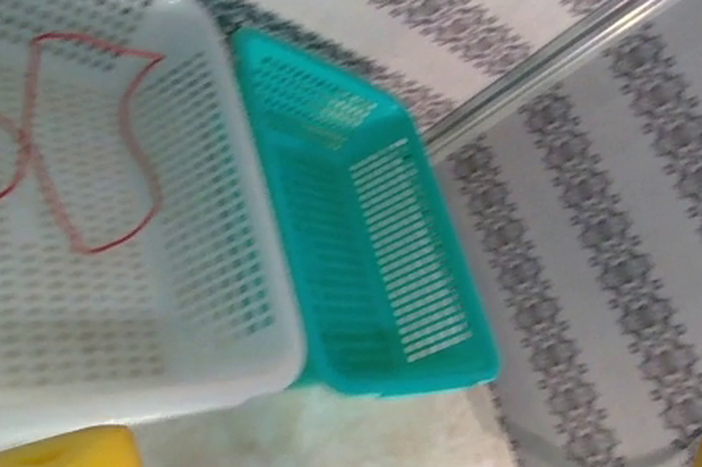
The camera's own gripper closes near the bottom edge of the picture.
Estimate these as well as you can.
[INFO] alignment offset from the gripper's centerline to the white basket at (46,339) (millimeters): left 240, then down 166
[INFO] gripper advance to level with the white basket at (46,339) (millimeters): 261
